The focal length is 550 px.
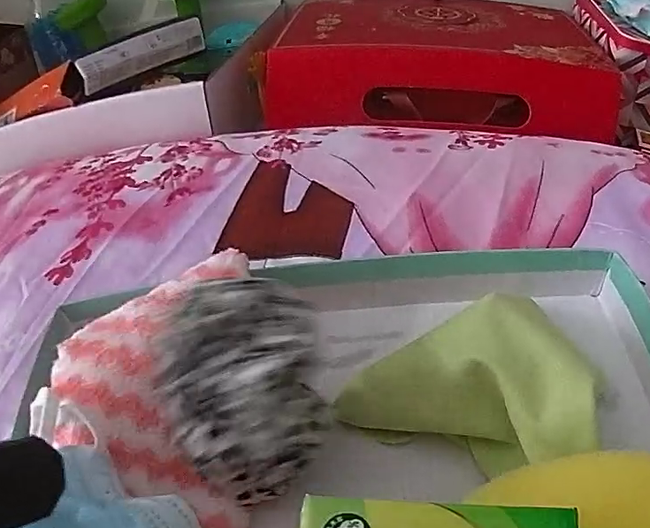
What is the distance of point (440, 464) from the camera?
7.88 inches

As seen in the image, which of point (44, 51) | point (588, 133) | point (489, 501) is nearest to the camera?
point (489, 501)

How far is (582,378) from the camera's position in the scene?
167 millimetres

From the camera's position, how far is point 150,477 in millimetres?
185

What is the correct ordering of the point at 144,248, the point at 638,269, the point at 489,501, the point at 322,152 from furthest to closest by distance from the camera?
the point at 322,152 → the point at 144,248 → the point at 638,269 → the point at 489,501

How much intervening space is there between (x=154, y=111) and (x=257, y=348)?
34.4cm

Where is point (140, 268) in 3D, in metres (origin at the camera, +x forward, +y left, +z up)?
(0.328, 0.115, 0.003)

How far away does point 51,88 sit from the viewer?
46.5cm

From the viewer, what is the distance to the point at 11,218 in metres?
0.407

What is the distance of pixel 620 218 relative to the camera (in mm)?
315

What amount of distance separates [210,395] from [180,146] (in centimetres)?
30.2

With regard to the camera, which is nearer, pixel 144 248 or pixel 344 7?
pixel 144 248

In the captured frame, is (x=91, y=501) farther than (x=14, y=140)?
No

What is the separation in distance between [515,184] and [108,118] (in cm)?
36.1

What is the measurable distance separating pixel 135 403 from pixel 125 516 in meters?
0.060

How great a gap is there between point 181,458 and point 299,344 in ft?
0.204

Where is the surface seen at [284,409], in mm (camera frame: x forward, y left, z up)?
(195, 15, -53)

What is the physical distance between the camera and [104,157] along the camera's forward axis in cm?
46.0

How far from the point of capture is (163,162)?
1.391 ft

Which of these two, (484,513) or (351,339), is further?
(351,339)

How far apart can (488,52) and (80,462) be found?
1.505ft

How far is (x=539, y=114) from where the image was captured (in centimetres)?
47.8

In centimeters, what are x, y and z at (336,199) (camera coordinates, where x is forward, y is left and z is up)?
(35.2, -0.6, 4.2)
